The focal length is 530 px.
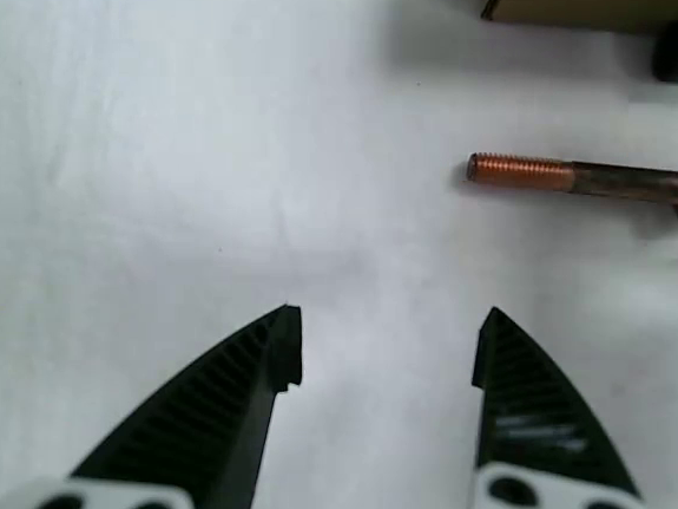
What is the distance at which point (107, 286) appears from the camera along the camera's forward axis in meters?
0.17

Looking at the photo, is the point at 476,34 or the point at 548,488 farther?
the point at 476,34

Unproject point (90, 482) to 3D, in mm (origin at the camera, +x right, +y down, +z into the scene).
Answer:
(-36, 32, 76)

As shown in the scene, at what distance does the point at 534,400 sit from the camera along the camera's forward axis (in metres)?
0.10

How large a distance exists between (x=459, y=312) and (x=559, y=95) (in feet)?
0.26

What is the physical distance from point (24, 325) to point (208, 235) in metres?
0.06

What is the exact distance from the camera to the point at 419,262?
0.550ft

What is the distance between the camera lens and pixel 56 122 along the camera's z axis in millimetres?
171

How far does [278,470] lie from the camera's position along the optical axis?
16.0cm

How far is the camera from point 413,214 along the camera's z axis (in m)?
0.17

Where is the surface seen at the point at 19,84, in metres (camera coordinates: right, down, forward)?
(-0.105, -0.056, 0.172)

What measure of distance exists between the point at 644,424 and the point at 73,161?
0.20 meters

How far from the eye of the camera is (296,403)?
162 millimetres

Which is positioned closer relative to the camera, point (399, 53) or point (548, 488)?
point (548, 488)

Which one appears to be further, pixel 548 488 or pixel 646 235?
pixel 646 235

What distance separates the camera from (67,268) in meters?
0.17

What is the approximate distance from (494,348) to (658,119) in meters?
0.11

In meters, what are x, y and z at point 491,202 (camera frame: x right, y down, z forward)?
(0.048, -0.017, 0.170)

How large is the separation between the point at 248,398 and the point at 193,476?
0.02 m

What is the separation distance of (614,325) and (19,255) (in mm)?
186

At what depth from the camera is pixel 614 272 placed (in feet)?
0.55
